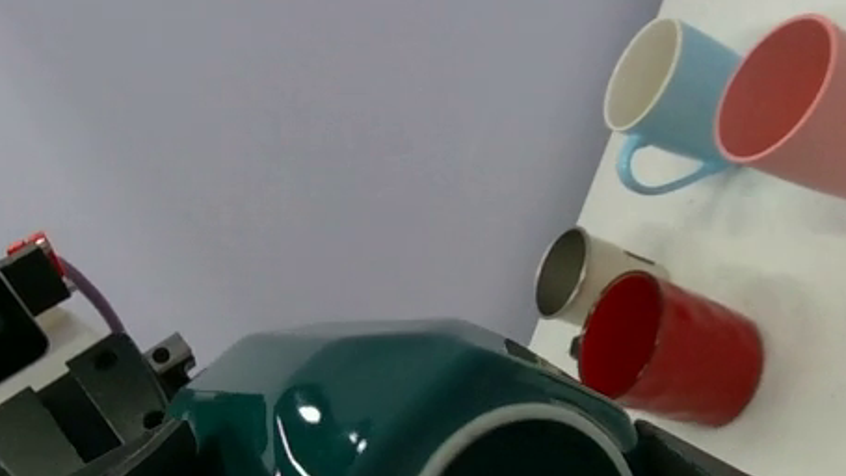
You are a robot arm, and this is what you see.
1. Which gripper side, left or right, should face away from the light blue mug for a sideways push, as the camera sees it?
left
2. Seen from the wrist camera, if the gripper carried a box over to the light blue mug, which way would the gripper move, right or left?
right
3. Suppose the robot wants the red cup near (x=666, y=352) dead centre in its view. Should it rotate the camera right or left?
right
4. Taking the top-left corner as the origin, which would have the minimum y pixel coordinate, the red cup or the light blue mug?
the light blue mug
